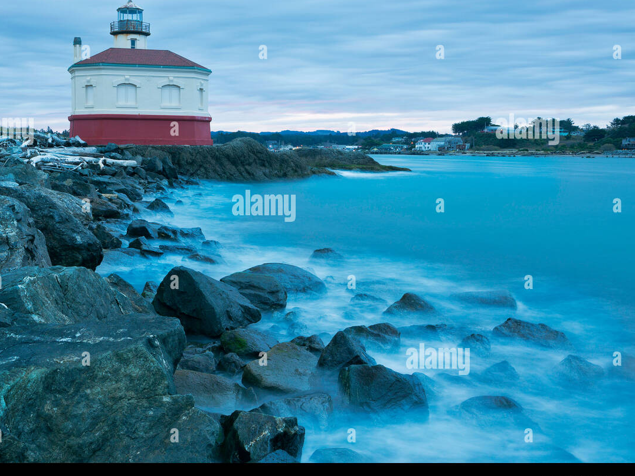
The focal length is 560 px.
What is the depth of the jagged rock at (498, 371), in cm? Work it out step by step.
Edges: (482, 380), (514, 367)
Real size ≈ 34.1 cm
Size in the image = √((514 − 482)² + (380 − 367)²) = 35 px
Distance from the camera = focal length × real size / size in the image = 560 × 34.1 / 35 = 545.6 cm
